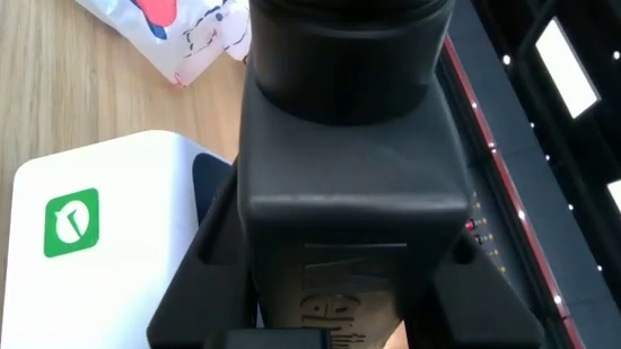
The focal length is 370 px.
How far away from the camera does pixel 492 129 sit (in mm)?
2284

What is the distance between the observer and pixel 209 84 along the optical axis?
341mm

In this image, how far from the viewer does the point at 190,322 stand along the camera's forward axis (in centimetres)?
6.7

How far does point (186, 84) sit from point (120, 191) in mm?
172

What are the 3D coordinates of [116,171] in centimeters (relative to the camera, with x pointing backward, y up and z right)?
(-10.9, 0.1, -5.8)

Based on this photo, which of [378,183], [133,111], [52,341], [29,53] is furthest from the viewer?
[133,111]

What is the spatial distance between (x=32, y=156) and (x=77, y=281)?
60 millimetres

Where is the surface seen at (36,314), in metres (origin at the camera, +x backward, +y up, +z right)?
(-0.096, -0.037, -0.073)

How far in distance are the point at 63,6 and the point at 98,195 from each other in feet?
0.391

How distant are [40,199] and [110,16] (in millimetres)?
105

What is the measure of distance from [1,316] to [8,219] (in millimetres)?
29

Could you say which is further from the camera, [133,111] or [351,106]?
[133,111]

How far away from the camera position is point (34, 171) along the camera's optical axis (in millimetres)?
112

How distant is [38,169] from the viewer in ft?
0.369

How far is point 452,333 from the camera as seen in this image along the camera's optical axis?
2.66 inches

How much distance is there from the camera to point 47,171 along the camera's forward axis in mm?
112

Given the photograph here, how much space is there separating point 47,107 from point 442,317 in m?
0.157

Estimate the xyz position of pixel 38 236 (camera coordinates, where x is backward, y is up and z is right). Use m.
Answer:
(-0.104, -0.018, -0.078)

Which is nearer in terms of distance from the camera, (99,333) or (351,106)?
(351,106)

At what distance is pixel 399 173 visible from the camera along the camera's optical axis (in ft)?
0.174

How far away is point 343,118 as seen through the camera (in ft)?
0.186

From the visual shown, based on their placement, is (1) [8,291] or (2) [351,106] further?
(1) [8,291]

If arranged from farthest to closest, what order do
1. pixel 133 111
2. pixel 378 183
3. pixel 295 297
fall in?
pixel 133 111 > pixel 295 297 > pixel 378 183
